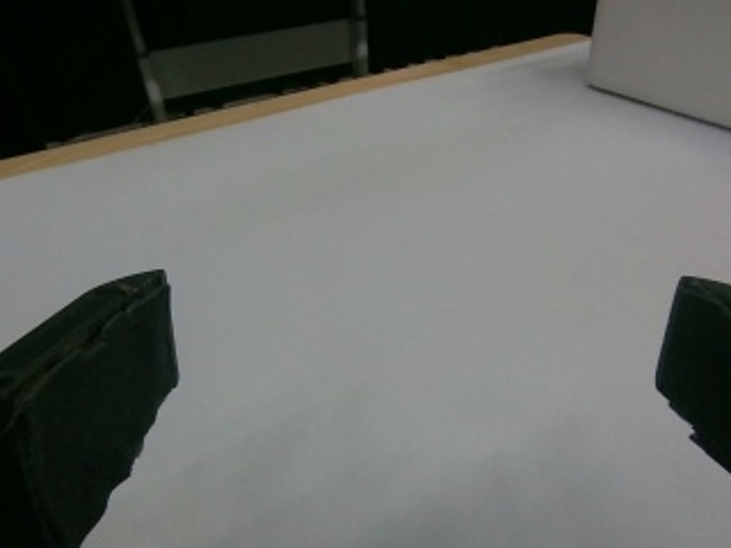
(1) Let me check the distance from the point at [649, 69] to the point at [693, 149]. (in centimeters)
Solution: 9.3 centimeters
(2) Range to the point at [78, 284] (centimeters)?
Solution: 25.7 centimeters
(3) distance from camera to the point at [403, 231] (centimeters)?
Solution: 28.4 centimeters
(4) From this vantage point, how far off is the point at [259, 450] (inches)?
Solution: 7.0 inches
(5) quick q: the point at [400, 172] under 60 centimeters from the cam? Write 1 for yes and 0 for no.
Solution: 1
